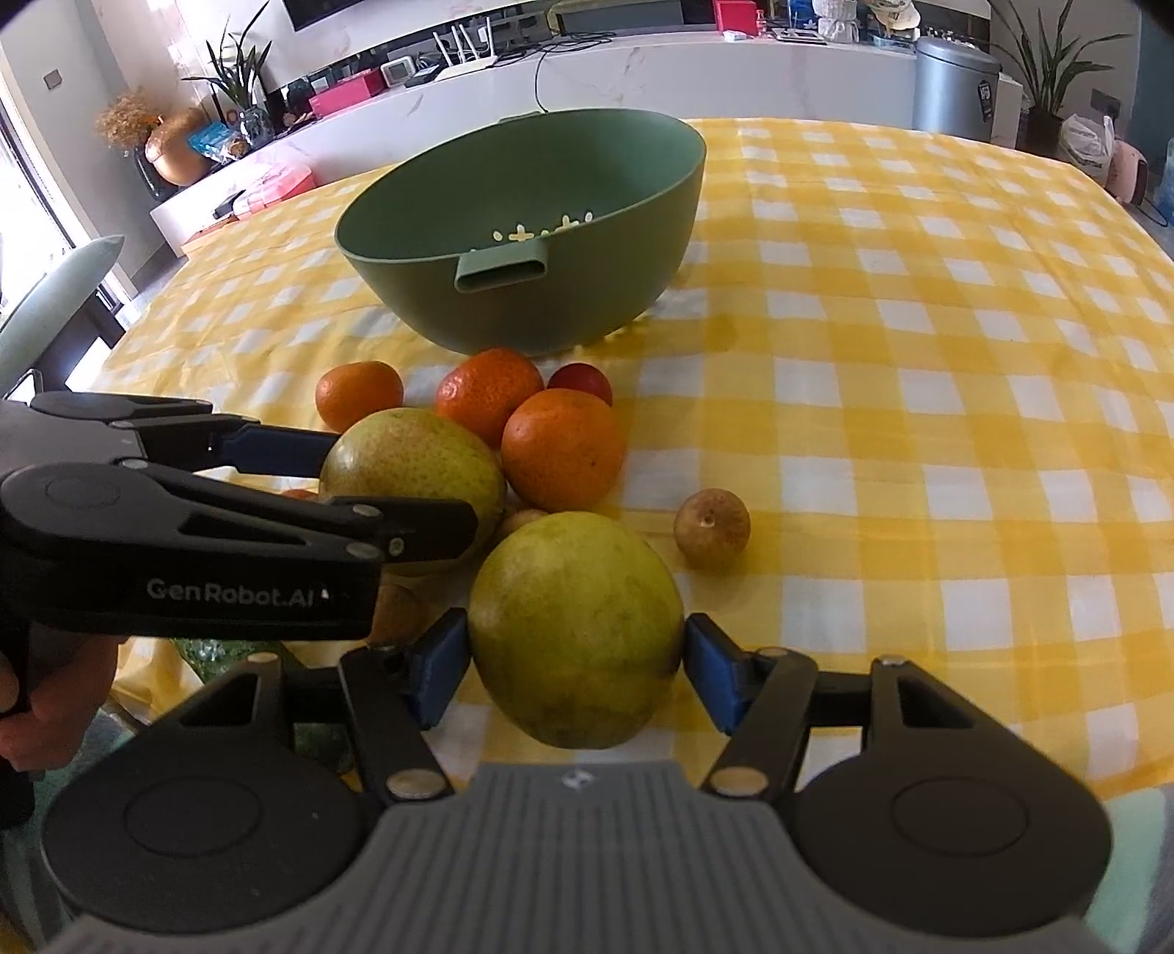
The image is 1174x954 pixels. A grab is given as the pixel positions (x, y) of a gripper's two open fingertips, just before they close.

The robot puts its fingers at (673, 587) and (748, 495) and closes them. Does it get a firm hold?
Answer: Yes

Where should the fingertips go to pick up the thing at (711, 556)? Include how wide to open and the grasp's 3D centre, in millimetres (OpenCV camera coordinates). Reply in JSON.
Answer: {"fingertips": [[646, 537], [779, 542]], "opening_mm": 48, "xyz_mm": [48, 16, 192]}

